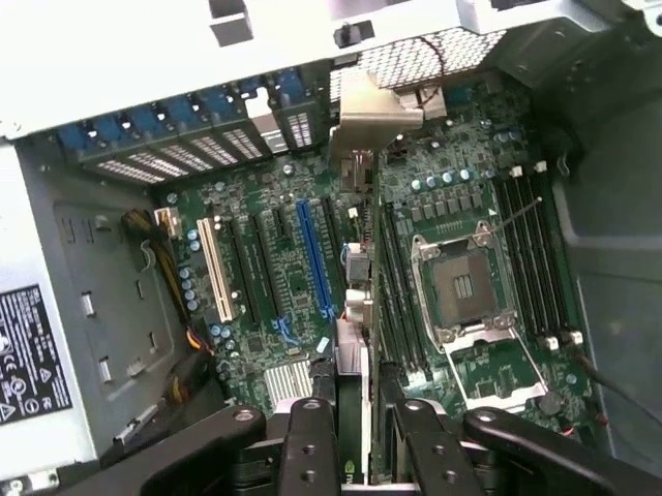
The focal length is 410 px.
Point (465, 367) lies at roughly 344 millimetres from the camera.
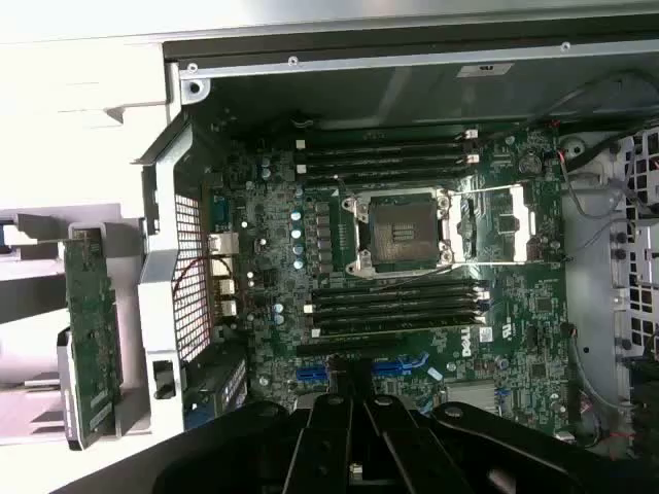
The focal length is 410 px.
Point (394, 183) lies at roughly 350 millimetres from the camera.
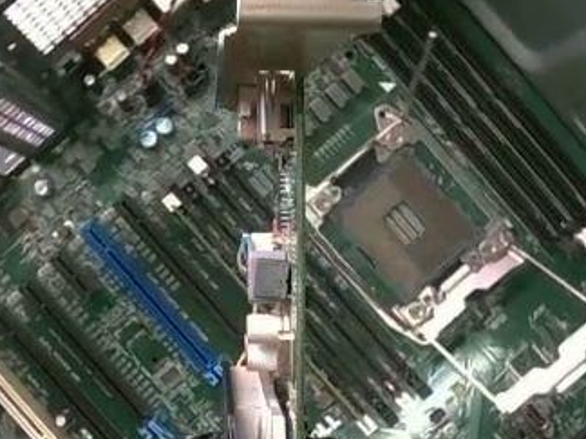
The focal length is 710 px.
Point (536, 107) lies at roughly 361 millimetres from the camera.
